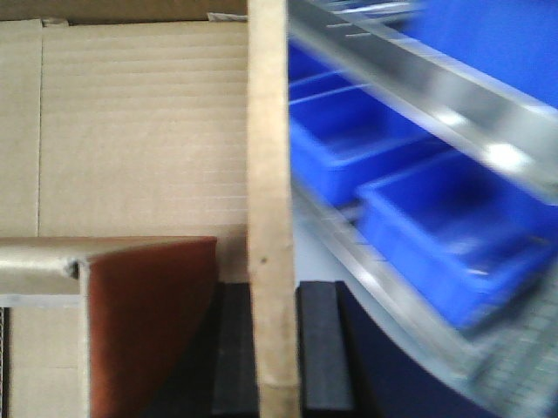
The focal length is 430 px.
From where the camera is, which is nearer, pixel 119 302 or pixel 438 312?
pixel 119 302

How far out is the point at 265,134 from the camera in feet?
0.291

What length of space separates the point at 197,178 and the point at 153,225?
0.039 meters

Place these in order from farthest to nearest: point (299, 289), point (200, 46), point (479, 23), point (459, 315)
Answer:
1. point (459, 315)
2. point (479, 23)
3. point (200, 46)
4. point (299, 289)

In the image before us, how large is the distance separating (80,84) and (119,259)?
8.71 inches

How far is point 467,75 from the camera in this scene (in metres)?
0.620

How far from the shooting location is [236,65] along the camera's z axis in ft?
0.918

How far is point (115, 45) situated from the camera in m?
0.290

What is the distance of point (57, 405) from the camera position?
0.265 metres

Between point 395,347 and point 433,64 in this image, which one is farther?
point 433,64

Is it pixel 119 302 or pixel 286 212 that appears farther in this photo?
pixel 119 302

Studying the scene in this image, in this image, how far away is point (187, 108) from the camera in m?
0.279

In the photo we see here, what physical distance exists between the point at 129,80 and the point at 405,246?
0.776 metres

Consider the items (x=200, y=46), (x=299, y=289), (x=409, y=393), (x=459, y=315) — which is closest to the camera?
(x=409, y=393)

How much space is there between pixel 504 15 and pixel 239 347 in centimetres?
66.2

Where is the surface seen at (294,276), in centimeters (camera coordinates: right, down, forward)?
(0.3, 1.5, 8.2)

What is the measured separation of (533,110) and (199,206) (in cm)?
46.5

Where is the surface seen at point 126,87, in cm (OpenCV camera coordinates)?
(-10.0, -7.1, 28.5)

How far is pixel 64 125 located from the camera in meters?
0.286

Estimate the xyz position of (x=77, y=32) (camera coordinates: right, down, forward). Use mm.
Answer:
(-135, -109, 291)

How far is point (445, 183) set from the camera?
1.018m

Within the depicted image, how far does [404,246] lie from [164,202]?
0.761 metres

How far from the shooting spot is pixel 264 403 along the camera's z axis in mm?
73
